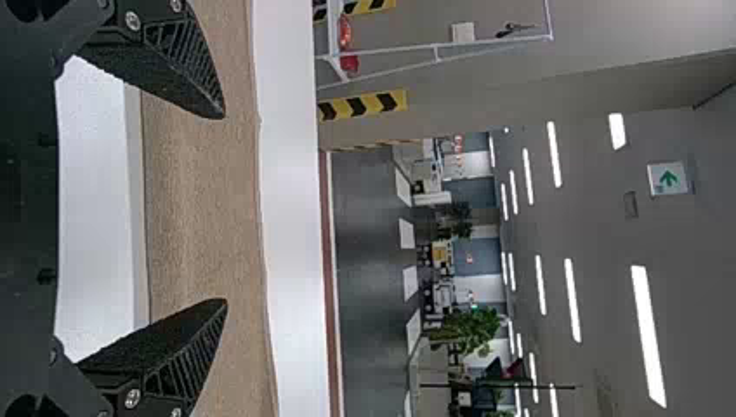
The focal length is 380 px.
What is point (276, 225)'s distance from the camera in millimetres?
498

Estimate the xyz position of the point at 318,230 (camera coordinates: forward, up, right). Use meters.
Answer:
(0.637, -0.039, -0.093)

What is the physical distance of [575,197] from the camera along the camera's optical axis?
17.488ft

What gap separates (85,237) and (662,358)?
4.33m

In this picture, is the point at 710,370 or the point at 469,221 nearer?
the point at 710,370

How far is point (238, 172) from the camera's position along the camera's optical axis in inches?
15.67

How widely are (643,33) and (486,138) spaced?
274.91 inches

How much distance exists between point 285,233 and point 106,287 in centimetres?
28.4

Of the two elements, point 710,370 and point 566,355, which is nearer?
point 710,370

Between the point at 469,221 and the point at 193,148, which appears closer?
the point at 193,148

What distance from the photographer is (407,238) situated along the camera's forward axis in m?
7.34

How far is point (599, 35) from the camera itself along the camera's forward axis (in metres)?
1.98

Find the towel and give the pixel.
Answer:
[205, 200]

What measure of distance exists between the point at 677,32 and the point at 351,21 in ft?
5.79

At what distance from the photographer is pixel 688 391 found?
296.4 cm

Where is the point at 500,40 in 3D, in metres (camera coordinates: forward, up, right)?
(1.855, 0.822, 0.629)

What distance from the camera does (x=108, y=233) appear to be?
0.25 metres

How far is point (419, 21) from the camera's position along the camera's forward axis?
88.33 inches
